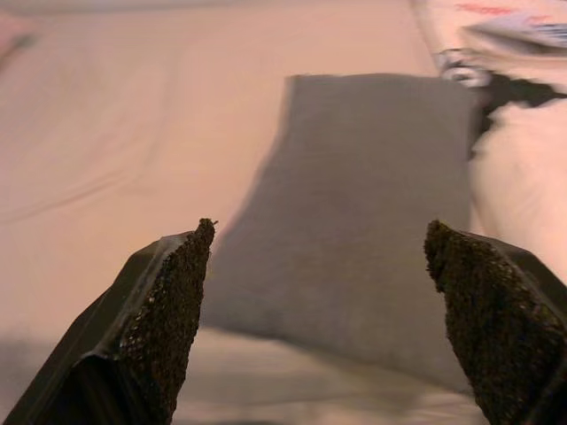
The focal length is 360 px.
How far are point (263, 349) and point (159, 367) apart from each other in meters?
0.315

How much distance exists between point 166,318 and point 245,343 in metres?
0.312

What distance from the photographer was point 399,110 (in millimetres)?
414

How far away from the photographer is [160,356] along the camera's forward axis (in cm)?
7.0

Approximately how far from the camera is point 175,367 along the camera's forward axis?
0.256 feet

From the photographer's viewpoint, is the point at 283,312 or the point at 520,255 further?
the point at 283,312

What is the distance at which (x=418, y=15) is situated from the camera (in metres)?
0.775

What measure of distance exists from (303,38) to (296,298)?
0.658 metres

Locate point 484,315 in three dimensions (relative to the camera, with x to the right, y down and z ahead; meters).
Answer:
(0.043, 0.023, 0.076)

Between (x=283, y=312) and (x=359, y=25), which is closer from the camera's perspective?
(x=283, y=312)

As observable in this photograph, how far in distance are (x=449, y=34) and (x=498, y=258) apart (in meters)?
0.735

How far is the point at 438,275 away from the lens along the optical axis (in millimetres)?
101

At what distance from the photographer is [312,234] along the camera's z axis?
326 millimetres

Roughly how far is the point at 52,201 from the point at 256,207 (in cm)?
33.9

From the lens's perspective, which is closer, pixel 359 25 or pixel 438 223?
pixel 438 223

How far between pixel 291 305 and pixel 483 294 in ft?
0.788

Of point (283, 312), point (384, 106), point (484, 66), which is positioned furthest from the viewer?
point (484, 66)

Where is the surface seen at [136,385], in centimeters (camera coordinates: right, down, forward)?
(-2.5, 3.0, 6.2)

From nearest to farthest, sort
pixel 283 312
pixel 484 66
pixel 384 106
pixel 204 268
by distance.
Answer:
pixel 204 268 → pixel 283 312 → pixel 384 106 → pixel 484 66

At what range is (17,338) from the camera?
1.297 feet

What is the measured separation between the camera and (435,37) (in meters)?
0.682

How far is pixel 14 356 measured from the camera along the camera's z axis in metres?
0.388

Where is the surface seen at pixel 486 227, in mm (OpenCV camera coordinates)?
(238, 21, 416)
